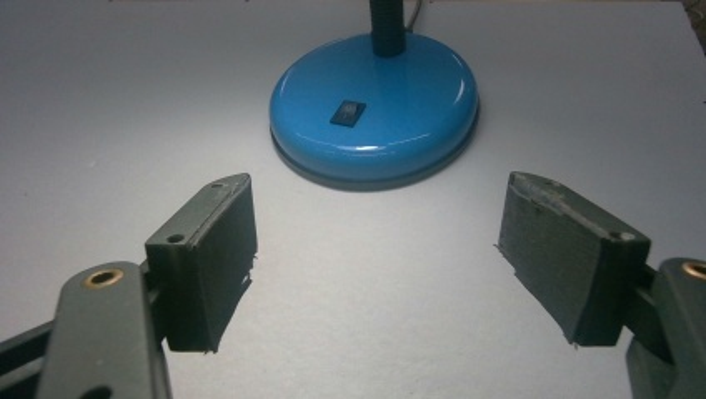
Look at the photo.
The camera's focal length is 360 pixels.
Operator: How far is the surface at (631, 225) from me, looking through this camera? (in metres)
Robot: I'd say 0.181 metres.
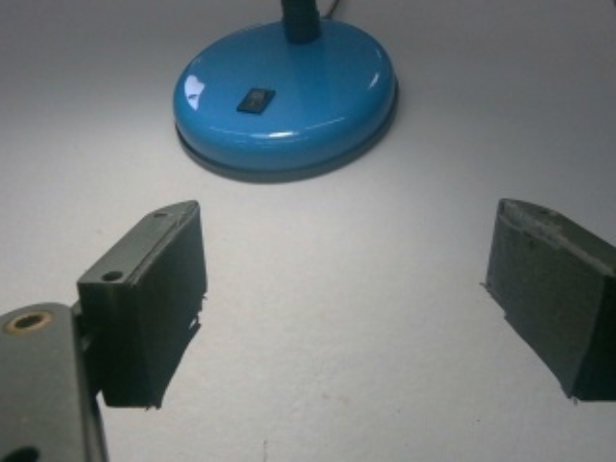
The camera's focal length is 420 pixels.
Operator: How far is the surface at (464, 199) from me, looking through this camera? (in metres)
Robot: I'd say 0.210 metres.
